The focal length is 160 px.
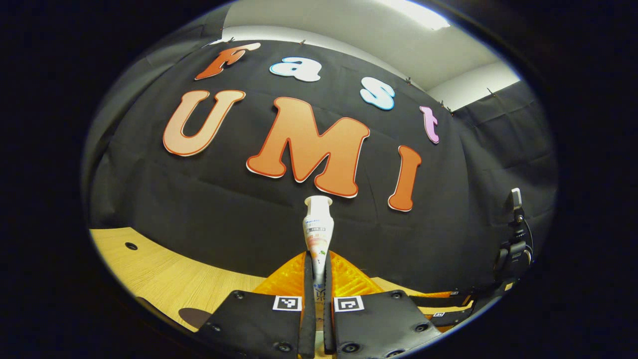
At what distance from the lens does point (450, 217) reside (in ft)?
2.023

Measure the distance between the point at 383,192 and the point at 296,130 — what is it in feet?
1.336

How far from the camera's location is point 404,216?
0.602 m

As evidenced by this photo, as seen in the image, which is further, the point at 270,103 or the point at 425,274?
the point at 425,274

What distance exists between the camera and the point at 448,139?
28.76 inches

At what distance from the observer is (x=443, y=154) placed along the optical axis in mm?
728

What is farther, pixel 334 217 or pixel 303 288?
pixel 334 217

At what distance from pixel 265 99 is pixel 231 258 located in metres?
0.625

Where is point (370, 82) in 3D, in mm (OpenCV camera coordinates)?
(266, -598, 635)

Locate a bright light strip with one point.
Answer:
[421, 9]

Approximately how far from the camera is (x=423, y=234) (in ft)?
2.067

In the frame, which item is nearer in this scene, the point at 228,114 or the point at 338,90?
the point at 228,114

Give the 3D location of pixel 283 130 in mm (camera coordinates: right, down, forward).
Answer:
(-116, -195, 483)

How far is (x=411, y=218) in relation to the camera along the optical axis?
61.1 centimetres

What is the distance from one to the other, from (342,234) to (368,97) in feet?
2.176

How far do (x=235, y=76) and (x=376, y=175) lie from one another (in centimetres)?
74.8

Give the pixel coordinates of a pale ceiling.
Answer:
[359,40]

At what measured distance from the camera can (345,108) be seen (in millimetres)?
563

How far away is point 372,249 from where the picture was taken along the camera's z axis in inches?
22.05
